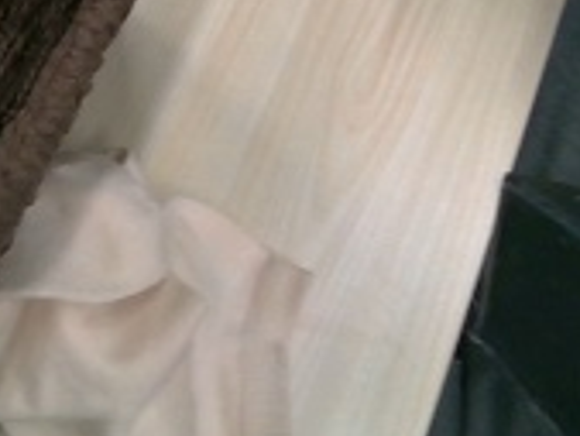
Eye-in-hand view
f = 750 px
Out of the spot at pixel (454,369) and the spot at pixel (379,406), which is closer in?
spot at pixel (379,406)
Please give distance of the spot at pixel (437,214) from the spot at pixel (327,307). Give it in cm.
6.2
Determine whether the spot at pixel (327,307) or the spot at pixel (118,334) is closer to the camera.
spot at pixel (118,334)
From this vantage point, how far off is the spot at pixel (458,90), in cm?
32.8
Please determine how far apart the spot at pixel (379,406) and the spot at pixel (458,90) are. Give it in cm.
13.4
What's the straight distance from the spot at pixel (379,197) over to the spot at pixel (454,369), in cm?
13.8
